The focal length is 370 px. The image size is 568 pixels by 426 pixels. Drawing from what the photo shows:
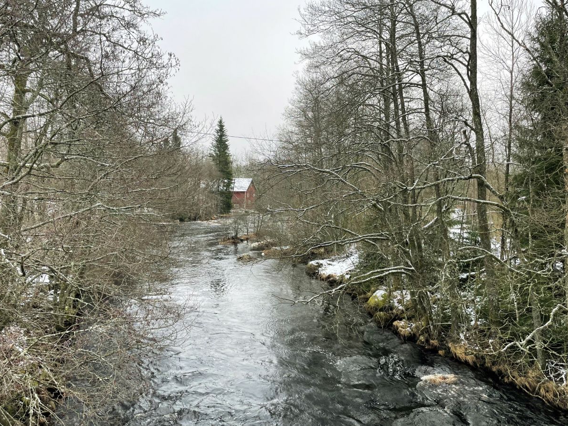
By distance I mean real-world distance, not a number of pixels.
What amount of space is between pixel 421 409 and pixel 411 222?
531 centimetres

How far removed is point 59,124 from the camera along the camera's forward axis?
754cm

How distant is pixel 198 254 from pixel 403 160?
14.0 meters

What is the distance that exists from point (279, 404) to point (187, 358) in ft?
10.0

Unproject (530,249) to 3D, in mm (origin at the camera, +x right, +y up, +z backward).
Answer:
(5021, -738, -7637)

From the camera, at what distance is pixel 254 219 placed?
101 ft

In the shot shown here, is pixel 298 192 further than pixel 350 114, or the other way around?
pixel 298 192

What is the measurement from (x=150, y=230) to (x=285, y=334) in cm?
504

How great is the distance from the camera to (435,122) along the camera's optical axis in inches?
453

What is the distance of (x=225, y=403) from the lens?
296 inches

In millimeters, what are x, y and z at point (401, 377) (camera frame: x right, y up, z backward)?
(2659, -3737, -8477)

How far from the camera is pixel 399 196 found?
10751 mm

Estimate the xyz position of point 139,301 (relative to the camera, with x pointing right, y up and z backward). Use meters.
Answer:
(-2.85, -1.75, -7.31)

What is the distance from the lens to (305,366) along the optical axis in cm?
908

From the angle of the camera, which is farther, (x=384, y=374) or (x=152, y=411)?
(x=384, y=374)

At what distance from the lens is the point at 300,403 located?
7555 millimetres

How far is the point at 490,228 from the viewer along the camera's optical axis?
10852mm

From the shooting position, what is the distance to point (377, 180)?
35.1 ft

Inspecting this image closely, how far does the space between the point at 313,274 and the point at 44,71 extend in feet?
47.1

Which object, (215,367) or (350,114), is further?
(350,114)

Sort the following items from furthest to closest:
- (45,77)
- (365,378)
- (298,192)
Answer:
(298,192), (365,378), (45,77)

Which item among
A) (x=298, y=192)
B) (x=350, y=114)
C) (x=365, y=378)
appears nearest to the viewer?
(x=365, y=378)

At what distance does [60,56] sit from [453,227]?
16004 millimetres
